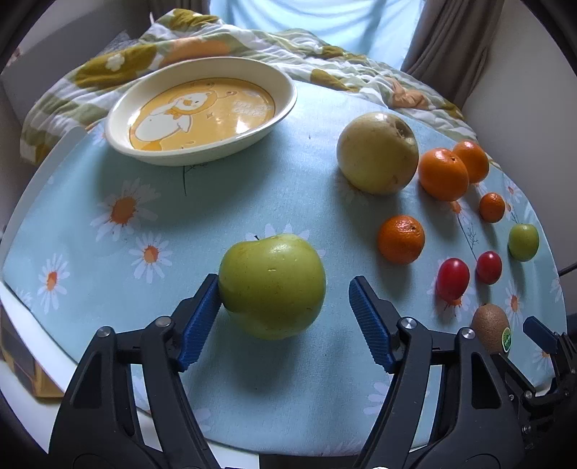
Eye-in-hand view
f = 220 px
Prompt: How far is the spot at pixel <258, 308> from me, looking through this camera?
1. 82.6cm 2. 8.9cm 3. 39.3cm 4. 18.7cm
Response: 2. 8.9cm

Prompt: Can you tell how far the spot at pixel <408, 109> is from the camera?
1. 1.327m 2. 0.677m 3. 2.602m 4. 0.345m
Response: 2. 0.677m

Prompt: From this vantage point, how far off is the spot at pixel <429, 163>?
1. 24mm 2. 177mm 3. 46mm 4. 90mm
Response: 2. 177mm

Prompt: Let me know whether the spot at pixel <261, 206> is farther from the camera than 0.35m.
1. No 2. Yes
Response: 1. No

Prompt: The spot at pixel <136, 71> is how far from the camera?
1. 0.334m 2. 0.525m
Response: 2. 0.525m

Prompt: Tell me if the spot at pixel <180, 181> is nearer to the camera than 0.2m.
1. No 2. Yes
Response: 2. Yes

